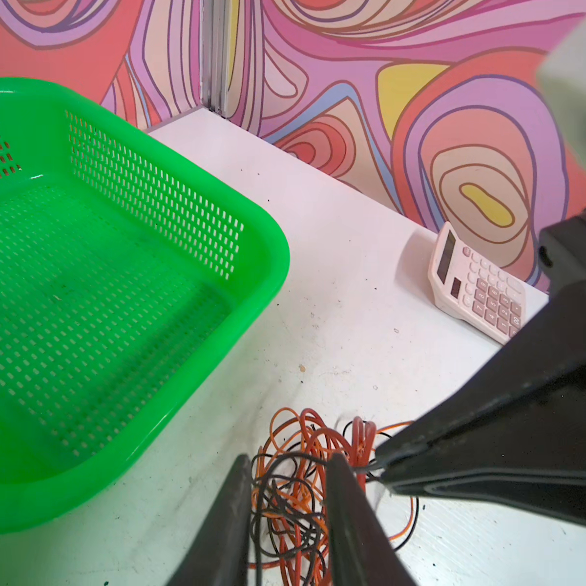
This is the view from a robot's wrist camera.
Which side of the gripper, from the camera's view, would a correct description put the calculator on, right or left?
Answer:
right
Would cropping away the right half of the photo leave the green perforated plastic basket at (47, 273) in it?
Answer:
yes
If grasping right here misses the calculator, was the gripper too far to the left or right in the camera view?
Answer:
left
